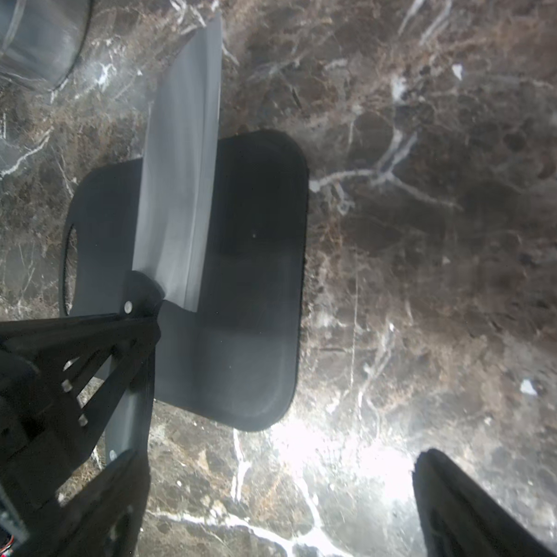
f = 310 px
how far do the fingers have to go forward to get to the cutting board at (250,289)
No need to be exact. 13 cm or so.
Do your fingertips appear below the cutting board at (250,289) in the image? Yes.
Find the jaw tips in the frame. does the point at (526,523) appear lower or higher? The point at (526,523) is lower in the frame.
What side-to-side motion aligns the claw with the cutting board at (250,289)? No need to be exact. About 2 cm to the left, I think.
